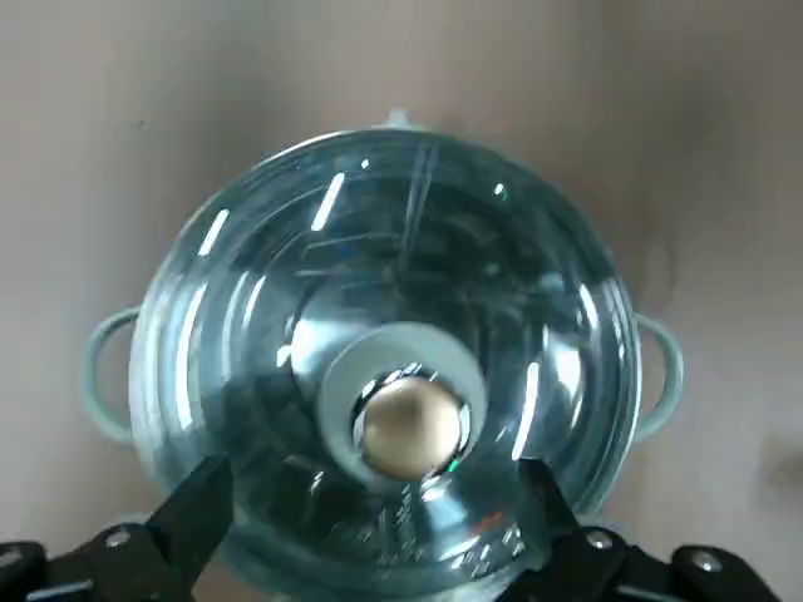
Sideways adjustment for the round knob located at x=408, y=424? Use metres.

My estimate is 0.010 m right.

Depth estimate for the round knob located at x=408, y=424, please. Use metres.

0.179 m, roughly.

